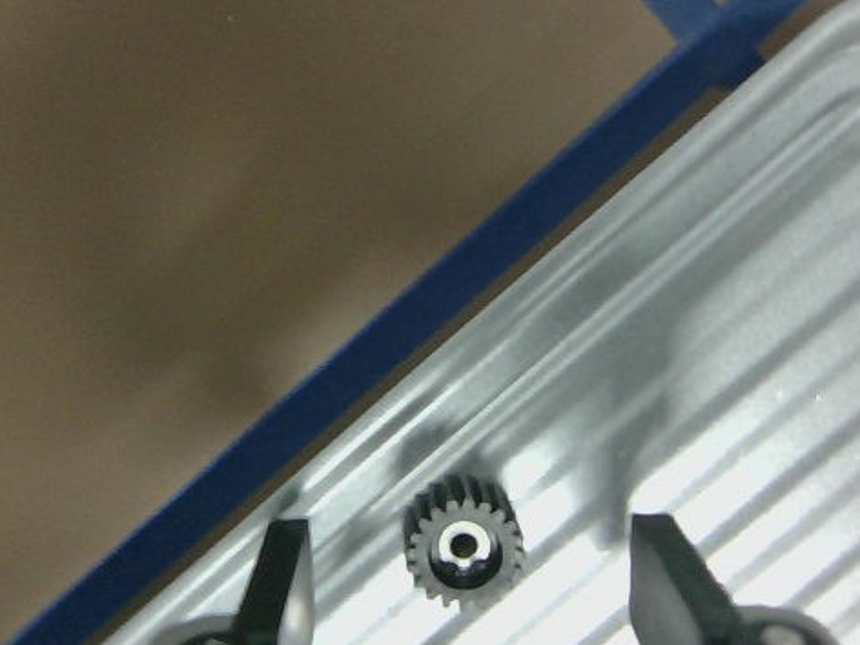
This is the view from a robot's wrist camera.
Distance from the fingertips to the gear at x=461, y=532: 1.1cm.
